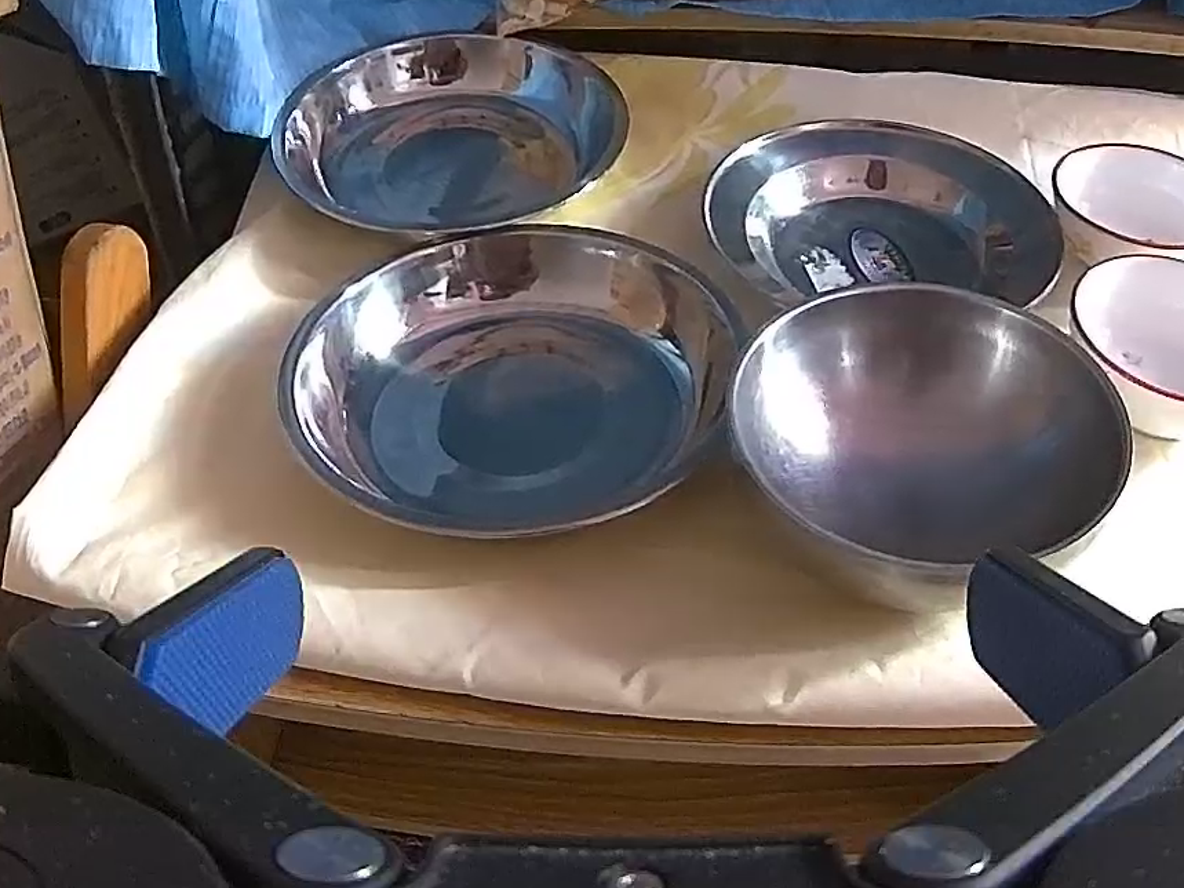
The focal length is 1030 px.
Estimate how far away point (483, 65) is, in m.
0.528
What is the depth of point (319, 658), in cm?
27.8
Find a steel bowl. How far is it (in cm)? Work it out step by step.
Position in the image: (419, 133)
Edges: (274, 135), (626, 135)
Span in the image = 626 - 274 = 352 px
Real span ≈ 16.8 cm
Distance from the camera = focal length × real span / span in the image = 1030 × 16.8 / 352 = 49.2 cm
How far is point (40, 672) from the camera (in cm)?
7.7
